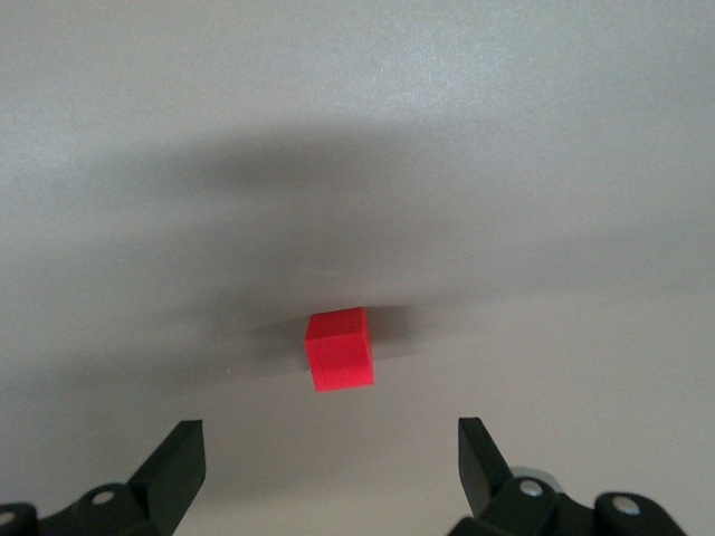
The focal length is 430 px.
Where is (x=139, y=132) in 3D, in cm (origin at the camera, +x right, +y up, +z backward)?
(-12.4, 7.7, -24.0)

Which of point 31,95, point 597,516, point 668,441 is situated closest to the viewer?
point 597,516

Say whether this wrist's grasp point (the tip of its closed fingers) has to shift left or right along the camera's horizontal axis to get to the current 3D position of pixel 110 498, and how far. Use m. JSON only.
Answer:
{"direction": "left", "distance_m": 0.049}

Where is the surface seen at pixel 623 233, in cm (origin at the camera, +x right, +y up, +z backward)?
(15.9, 2.2, -25.8)

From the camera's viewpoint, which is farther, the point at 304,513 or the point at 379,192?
the point at 304,513

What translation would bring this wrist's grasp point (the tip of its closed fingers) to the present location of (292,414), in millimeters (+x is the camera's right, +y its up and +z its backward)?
(-37, -41, -137)

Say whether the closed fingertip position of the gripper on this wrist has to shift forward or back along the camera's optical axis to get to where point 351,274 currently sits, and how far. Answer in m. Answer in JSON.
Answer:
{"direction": "forward", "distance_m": 0.104}

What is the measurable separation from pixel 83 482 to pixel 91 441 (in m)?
0.040

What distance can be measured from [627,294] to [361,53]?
0.710 ft

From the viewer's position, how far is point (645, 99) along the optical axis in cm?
23.3

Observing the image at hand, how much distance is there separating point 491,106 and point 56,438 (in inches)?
14.36

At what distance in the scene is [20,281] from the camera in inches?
10.59

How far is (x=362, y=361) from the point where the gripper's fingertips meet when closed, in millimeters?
86

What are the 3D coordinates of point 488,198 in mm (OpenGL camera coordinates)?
(75, 42, -252)

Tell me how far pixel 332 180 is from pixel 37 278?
0.642 ft

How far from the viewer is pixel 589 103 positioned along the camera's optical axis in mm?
234

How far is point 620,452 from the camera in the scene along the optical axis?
310 mm

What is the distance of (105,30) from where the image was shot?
22.3cm

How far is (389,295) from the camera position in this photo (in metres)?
0.272

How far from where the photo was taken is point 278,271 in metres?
0.267

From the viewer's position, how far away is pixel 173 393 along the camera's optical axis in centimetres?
29.5

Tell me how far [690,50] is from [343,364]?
0.251m

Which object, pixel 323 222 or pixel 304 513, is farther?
pixel 304 513

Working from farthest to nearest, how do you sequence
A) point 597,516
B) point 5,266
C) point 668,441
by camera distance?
point 668,441 → point 5,266 → point 597,516

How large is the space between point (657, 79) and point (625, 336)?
155 millimetres

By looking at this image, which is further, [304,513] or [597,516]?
[304,513]

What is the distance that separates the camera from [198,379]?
29.2 cm
